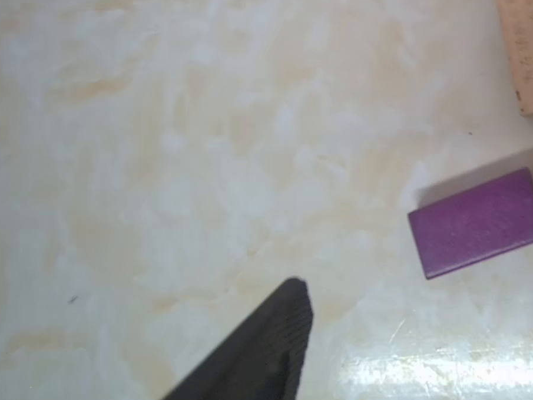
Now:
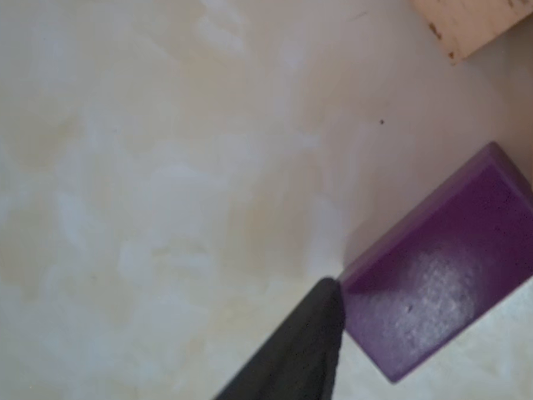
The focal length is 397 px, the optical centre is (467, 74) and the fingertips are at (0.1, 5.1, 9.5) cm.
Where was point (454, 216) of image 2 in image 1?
[491, 195]
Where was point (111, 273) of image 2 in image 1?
[289, 159]
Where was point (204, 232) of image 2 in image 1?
[349, 156]
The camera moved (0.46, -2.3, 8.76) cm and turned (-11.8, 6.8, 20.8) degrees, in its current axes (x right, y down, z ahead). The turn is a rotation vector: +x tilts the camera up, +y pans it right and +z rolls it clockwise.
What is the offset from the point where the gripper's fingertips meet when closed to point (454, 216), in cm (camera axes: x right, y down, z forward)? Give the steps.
Match in image 1: (491, 195)
Lens distortion: small
Corrected for the turn = (491, 195) rotated by (11.8, -6.8, -20.8) degrees = (470, 104)
Parallax in y = 104 - 216 = -112 px
Pixels from centre = 104 - 74 = 30 px
Depth = (focal length * move down - pixels from centre * move ahead) / parallax = (397 * (-2.3) - 30 * 8.76) / (-112) = (-913.1 - 262.8) / (-112) = -1175.9 / (-112) = 10.5 cm
Right of the camera ≈ -0.3 cm
Down from the camera ≈ 3.5 cm
From the fingertips = (right, down, depth) - fingertips = (-0.3, 3.5, 10.5) - (0.1, 5.1, 9.5) = (-0.4, -1.6, 1.0) cm
Between the fingers? no
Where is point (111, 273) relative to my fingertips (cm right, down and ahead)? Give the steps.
Match in image 1: (289, 159)
Lens distortion: small
Corrected for the turn = (289, 159) rotated by (11.8, -6.8, -20.8) degrees = (267, 147)
Parallax in x = 267 - 111 = 156 px
Pixels from centre = 267 - 467 = -200 px
Depth = (focal length * move right - pixels from centre * move ahead) / parallax = (397 * 0.46 - (-200) * 8.76) / 156 = (182.62 - (-1752)) / 156 = 1934.62 / 156 = 12.4 cm
Right of the camera ≈ -11.2 cm
Down from the camera ≈ 5.8 cm
From the fingertips = (right, down, depth) - fingertips = (-11.2, 5.8, 12.4) - (0.1, 5.1, 9.5) = (-11.3, 0.7, 2.9) cm
Between the fingers? no
